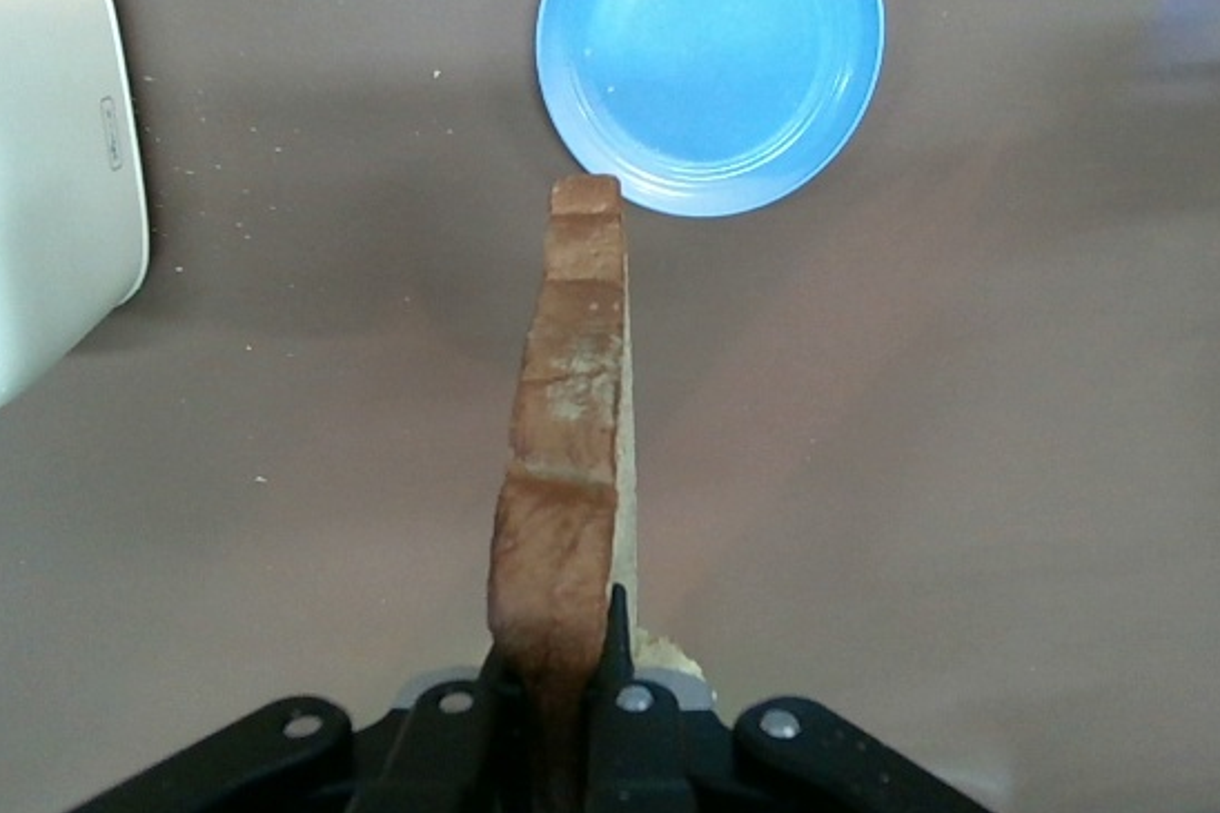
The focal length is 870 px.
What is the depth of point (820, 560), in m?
0.682
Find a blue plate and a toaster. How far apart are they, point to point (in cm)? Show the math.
Blue plate: at (711, 30), depth ≈ 49.6 cm
Toaster: at (23, 183), depth ≈ 36.3 cm
Gap across the image ≈ 32.4 cm
Depth gap = 49.6 - 36.3 = 13.3 cm
Total distance = sqrt(gap across the image^2 + depth gap^2) = sqrt(32.4^2 + 13.3^2) = 35.0 cm
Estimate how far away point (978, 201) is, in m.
0.570
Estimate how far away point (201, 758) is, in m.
0.104
